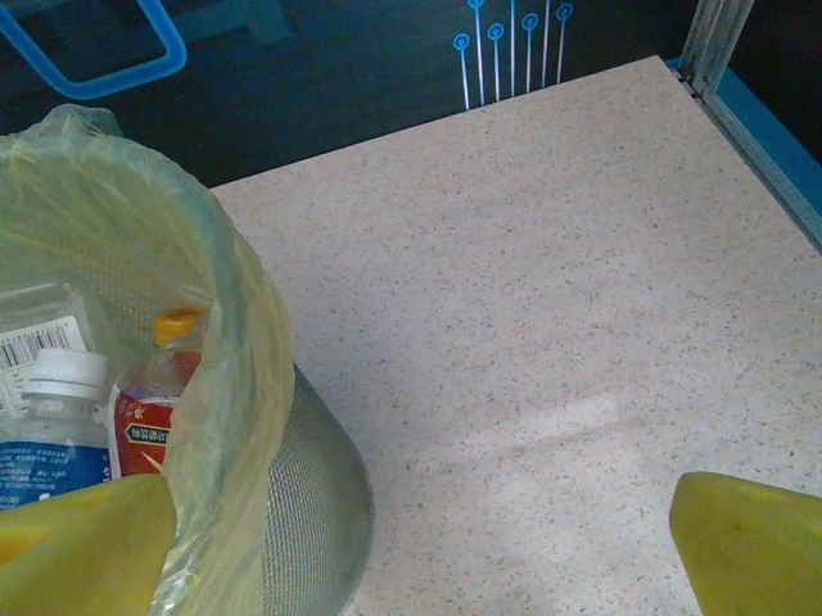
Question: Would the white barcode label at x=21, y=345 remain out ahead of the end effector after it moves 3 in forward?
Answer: yes

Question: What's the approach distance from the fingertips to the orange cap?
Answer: About 7.9 in.

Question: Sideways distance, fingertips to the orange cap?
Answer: I'd say 5.8 in to the left.

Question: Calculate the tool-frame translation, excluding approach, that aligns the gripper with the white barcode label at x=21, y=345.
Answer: It's 7.7 in to the left and 2.0 in down in the gripper's frame.

